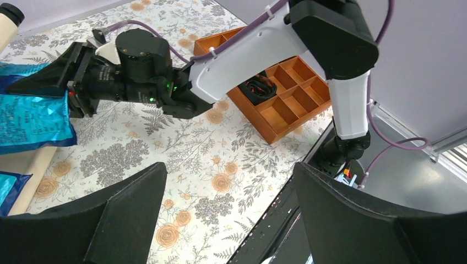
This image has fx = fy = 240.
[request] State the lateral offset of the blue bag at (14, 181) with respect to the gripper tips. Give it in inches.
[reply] 13.2 inches left
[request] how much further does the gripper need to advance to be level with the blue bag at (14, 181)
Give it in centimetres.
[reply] 9.4 centimetres
